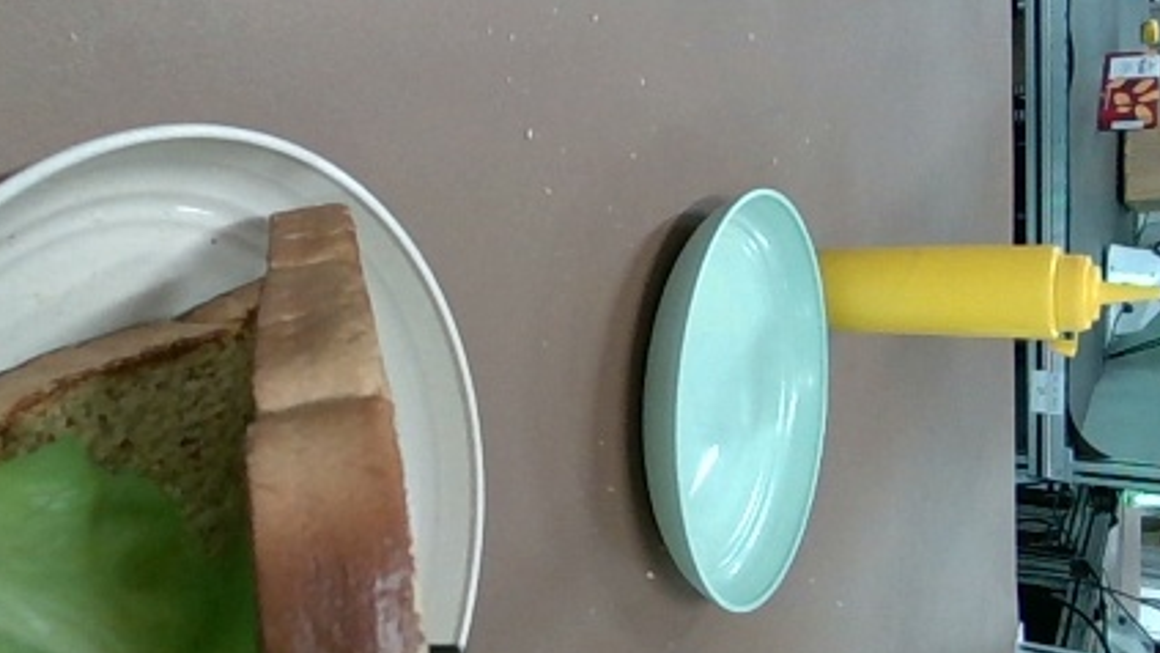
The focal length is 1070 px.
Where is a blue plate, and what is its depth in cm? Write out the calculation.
Pixel: (736, 390)
Opposite edges: (734, 204), (734, 610)
Span in the image = 610 - 204 = 406 px
Physical span ≈ 19.3 cm
Depth = focal length * physical span / span in the image = 1070 * 19.3 / 406 = 50.9 cm
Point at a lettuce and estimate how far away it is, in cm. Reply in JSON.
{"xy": [53, 624], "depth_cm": 17.6}
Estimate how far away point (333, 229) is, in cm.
21.1
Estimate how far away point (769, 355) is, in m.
0.570
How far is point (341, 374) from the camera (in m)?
0.148
